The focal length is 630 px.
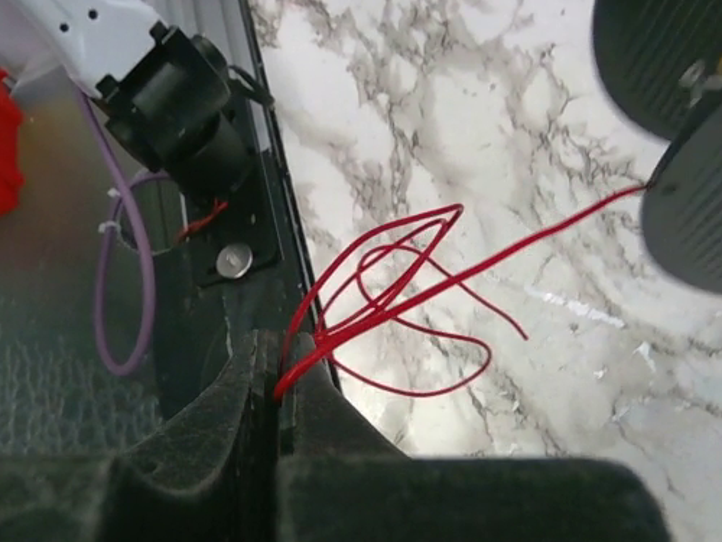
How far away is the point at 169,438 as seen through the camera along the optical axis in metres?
0.082

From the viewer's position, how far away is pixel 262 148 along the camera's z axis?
0.520 metres

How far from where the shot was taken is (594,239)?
403 mm

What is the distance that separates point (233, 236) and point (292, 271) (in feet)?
0.196

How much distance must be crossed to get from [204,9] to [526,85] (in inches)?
13.83

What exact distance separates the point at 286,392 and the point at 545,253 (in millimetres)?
332

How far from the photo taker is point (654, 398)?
1.159ft

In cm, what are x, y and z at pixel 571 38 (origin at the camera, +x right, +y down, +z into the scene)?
(15.4, -17.2, 47.4)

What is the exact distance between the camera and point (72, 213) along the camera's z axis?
55.5cm

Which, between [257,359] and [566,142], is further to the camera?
[566,142]

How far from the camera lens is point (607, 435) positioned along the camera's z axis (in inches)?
13.86

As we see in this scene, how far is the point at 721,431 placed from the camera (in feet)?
1.108

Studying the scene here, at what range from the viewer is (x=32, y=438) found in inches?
18.14

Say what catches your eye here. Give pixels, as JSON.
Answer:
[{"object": "red cable", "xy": [399, 291]}]

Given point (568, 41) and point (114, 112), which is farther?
point (568, 41)

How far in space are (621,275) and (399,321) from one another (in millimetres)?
136

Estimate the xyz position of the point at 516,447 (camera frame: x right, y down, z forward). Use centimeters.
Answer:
(8.7, 9.9, 36.2)

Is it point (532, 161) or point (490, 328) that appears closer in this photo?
point (490, 328)
